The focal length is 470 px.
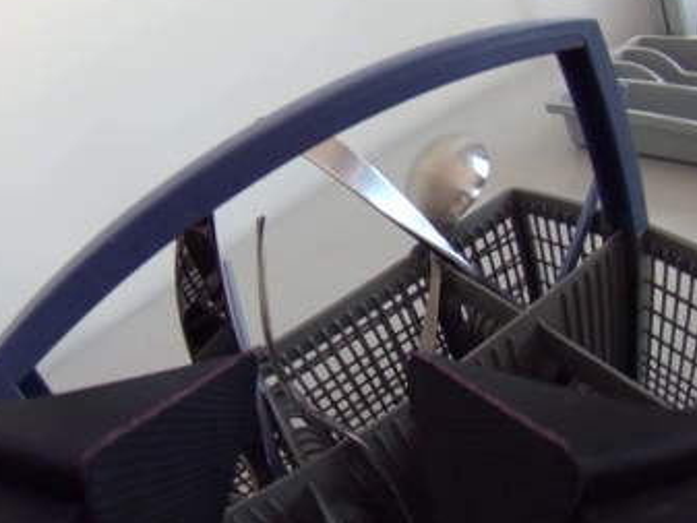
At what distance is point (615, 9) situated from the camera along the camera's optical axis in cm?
88.6

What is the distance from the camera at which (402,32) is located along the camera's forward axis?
674mm

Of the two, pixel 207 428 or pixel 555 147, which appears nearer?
pixel 207 428

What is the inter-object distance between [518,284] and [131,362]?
42.4 cm

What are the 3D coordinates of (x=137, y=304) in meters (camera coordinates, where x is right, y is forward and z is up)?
(-0.293, 0.607, -0.063)

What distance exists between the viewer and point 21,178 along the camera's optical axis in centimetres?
49.2

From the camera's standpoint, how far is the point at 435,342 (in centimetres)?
21.8

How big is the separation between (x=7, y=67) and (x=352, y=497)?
0.611m

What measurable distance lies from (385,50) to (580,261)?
1.885ft

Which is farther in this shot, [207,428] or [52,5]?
[52,5]

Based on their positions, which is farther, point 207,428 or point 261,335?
point 261,335

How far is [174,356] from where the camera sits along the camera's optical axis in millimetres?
462

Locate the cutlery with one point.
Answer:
(263, 317)

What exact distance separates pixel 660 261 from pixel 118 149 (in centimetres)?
58.9

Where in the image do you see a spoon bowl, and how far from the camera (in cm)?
[451,172], 22.2 cm

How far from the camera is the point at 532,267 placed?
9.61 inches

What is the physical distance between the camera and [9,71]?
44.1 cm

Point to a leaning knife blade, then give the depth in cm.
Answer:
(381, 193), 20.2 cm

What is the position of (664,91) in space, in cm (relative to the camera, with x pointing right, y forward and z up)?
(34.1, 39.4, 17.5)

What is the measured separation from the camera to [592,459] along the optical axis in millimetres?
41
